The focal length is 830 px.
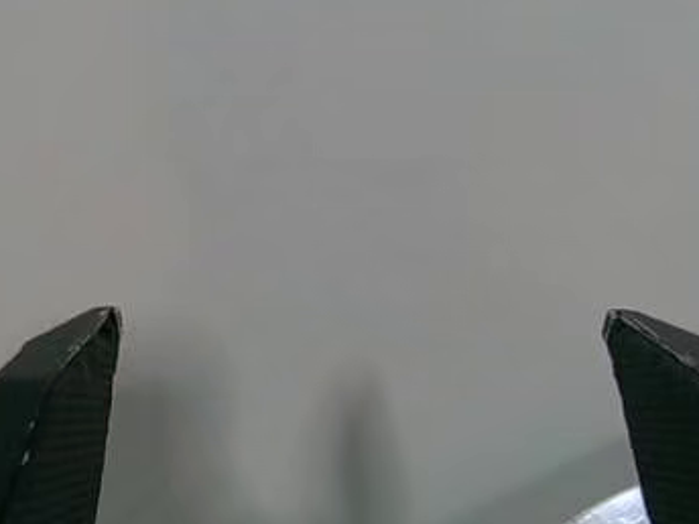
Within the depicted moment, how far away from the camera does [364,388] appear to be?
21.6cm

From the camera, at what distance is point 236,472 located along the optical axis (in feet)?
0.68

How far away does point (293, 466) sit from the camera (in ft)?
0.69

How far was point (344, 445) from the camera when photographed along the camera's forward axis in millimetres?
213

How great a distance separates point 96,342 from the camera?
0.10 meters

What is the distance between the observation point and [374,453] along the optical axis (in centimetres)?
21.4

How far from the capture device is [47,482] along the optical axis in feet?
0.26

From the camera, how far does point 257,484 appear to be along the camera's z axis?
0.683 feet

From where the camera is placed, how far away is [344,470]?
21.3 centimetres
